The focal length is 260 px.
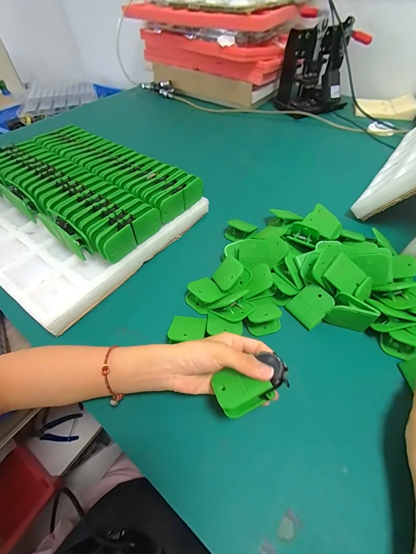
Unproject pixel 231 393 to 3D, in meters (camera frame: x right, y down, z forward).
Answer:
(0.024, 0.119, 0.266)

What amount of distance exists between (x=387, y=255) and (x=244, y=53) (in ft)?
2.318

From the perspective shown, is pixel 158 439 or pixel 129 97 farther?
pixel 129 97

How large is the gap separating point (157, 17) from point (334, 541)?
126.0 centimetres

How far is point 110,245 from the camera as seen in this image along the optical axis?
0.380m

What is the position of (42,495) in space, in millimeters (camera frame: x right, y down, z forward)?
(-316, 419, 498)

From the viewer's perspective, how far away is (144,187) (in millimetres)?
462

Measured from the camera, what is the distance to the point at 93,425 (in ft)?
2.082

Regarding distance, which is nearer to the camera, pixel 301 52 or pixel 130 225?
pixel 130 225

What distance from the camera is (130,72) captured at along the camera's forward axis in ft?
3.295

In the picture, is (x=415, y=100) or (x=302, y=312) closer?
(x=302, y=312)

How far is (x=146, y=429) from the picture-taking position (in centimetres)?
28.7

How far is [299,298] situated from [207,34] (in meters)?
0.850

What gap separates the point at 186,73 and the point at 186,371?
99.5 centimetres

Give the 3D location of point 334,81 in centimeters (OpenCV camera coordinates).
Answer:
(38.9, -60.1, 79.7)

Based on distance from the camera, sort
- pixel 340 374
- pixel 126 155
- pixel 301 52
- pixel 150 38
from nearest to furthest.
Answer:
pixel 340 374 → pixel 126 155 → pixel 301 52 → pixel 150 38

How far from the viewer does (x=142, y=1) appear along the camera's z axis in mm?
842

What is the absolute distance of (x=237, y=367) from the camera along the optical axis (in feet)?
0.866

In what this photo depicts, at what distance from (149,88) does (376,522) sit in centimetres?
121.1

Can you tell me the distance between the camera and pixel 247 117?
83.2cm

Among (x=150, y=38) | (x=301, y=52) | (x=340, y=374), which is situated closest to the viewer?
(x=340, y=374)

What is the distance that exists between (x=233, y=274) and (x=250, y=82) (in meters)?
0.713

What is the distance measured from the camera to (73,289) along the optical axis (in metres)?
0.388
